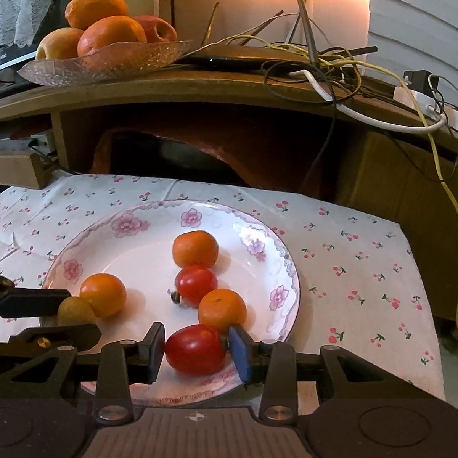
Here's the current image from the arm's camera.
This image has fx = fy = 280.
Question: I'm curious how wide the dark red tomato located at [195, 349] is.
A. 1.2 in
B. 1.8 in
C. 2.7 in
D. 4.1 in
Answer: A

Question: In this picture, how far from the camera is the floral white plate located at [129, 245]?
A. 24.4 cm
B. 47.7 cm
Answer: A

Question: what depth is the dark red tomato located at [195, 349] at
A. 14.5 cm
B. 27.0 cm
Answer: A

